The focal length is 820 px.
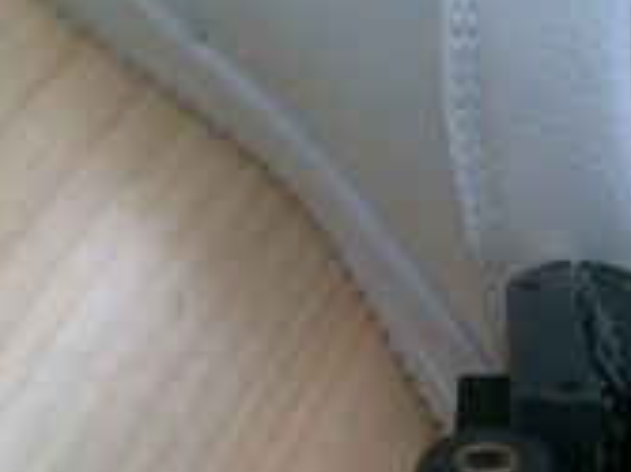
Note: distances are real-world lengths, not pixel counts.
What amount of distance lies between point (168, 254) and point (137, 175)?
0.02m

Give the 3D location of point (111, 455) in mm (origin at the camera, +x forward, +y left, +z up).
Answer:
(150, 35, -38)

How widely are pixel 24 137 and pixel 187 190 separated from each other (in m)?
0.03

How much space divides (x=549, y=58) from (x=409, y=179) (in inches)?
1.31

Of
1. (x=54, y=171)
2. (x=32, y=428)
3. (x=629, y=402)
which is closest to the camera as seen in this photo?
(x=629, y=402)

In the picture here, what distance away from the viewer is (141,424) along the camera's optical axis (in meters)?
0.15

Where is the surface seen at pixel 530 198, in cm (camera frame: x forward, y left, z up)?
(11.9, -3.2, 0.6)

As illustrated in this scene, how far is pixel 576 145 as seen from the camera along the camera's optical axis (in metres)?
0.11

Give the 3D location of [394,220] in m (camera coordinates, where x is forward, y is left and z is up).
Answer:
(0.153, -0.015, 0.003)

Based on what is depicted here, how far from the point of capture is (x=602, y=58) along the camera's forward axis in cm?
10.6

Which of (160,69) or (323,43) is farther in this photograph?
(160,69)

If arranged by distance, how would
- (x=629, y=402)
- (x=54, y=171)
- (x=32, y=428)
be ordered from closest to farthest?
(x=629, y=402) → (x=32, y=428) → (x=54, y=171)

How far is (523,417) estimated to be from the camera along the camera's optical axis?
7.7 centimetres

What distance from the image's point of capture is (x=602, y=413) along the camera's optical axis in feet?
0.26

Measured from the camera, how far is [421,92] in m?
0.14

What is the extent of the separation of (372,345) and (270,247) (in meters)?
0.03

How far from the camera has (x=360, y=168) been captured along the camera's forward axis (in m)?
0.15

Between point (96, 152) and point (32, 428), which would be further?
point (96, 152)

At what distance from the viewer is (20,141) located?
0.578 ft

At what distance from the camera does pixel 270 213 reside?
0.18m

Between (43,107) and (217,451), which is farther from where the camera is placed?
(43,107)

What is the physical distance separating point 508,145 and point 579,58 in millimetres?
16

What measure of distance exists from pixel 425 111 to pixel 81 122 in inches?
3.01
